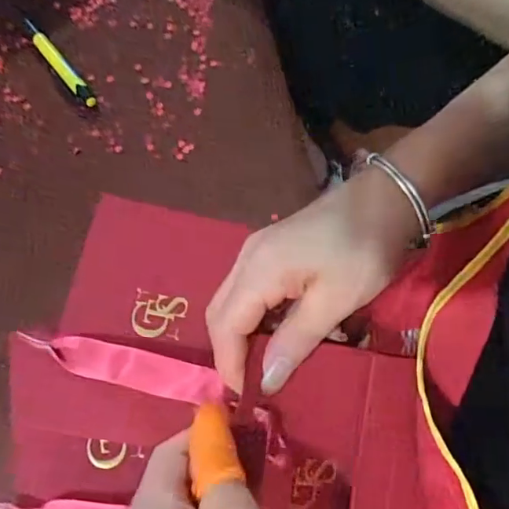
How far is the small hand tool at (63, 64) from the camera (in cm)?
36.8
